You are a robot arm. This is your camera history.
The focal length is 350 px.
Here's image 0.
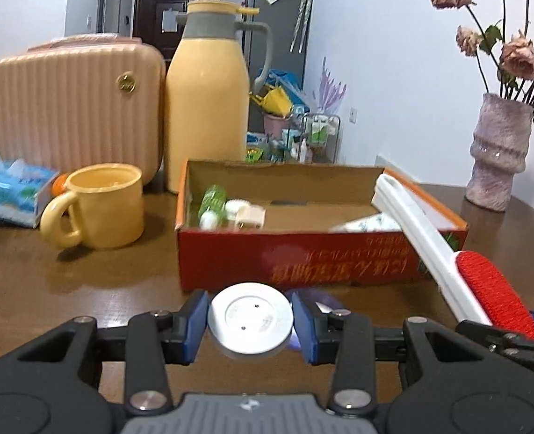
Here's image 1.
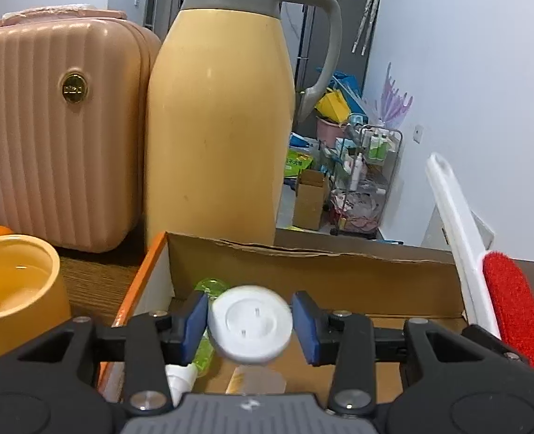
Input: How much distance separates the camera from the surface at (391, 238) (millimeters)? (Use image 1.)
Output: ~1818 millimeters
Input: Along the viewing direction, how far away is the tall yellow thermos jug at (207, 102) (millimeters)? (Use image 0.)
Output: ~498 millimeters
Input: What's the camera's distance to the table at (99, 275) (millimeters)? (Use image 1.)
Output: ~314 millimeters
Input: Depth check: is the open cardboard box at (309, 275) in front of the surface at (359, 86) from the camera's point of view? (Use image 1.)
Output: Yes
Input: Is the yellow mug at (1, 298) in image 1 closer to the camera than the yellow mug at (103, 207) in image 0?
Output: Yes
